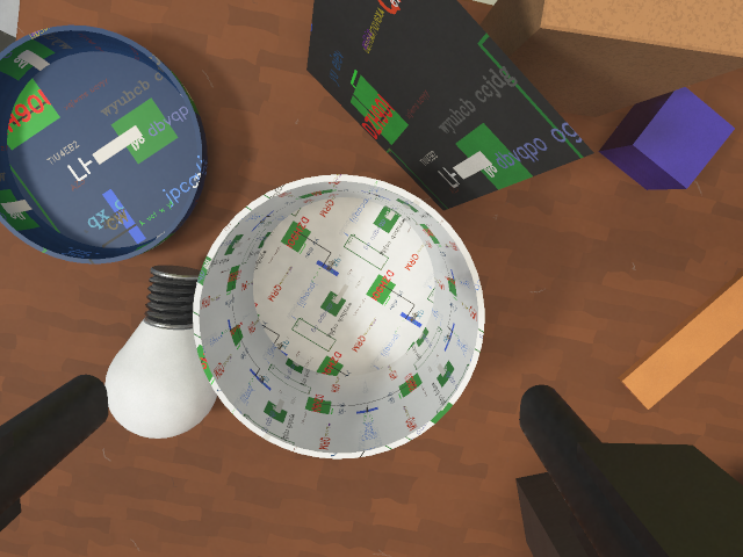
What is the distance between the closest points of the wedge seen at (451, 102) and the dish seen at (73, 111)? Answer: 6 cm
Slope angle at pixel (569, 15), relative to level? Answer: 0°
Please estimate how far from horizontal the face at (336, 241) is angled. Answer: 0°
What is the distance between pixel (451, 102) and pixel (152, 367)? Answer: 17 cm
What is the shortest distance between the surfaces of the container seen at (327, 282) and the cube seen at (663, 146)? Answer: 10 cm
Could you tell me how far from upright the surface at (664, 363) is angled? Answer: 90°
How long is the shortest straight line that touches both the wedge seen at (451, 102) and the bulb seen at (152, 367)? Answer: 11 cm
